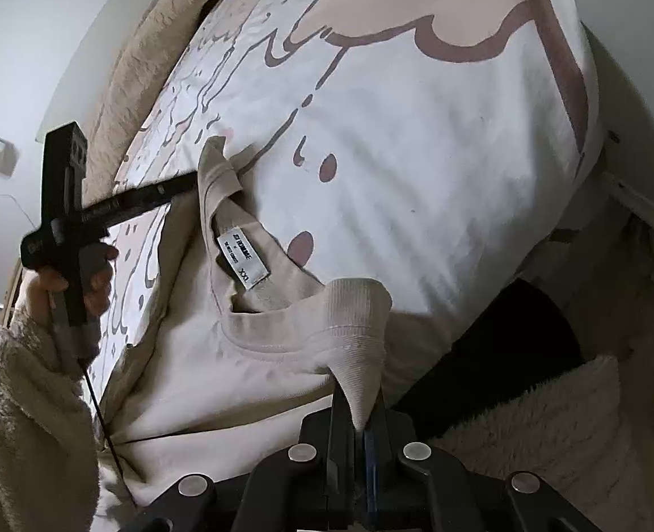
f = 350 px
[request] what is distance of the point at (292,206) to the camera
(in centimeters)
[reply] About 19 cm.
[request] what is distance of the point at (417,349) to the camera
(in centimeters)
[reply] About 13 cm.
[request] what is distance of the point at (248,317) to the camera
(in centimeters)
[reply] About 17 cm.
[request] what is distance of the point at (245,68) to the camera
(in centimeters)
[reply] About 39 cm.
[request] what is distance of the point at (316,456) to the camera
(in centimeters)
[reply] About 7 cm.
[request] what is distance of the point at (72,380) to the camera
(in centimeters)
[reply] About 25 cm.
